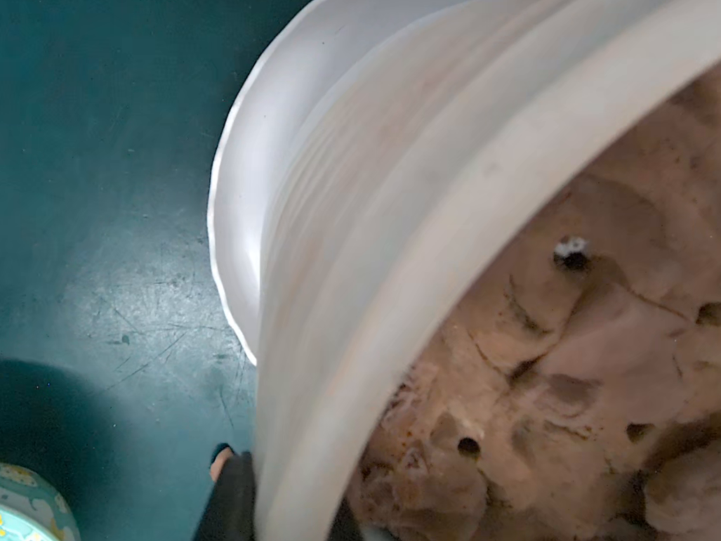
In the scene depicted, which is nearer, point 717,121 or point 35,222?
point 717,121

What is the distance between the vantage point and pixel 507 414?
0.430 feet

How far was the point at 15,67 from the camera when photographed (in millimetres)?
173

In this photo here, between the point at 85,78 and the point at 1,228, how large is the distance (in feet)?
0.258

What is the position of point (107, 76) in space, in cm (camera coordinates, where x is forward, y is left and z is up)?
(18.3, 10.9, 7.8)

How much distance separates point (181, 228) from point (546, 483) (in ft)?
0.550

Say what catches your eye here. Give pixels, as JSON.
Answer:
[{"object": "ceramic pot", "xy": [442, 170]}]

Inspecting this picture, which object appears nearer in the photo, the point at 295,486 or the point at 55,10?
the point at 295,486

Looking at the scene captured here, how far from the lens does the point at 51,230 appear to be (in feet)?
0.658

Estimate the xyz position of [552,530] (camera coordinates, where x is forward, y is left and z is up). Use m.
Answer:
(0.150, -0.052, -0.067)

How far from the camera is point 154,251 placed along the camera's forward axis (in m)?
0.215

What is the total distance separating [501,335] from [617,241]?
0.033 metres

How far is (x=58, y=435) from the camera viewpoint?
0.242m

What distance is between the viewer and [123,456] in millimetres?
255

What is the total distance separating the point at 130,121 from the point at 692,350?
20.7cm

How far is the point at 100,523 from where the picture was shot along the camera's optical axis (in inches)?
10.69

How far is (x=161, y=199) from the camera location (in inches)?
8.13

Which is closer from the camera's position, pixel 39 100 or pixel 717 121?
pixel 717 121
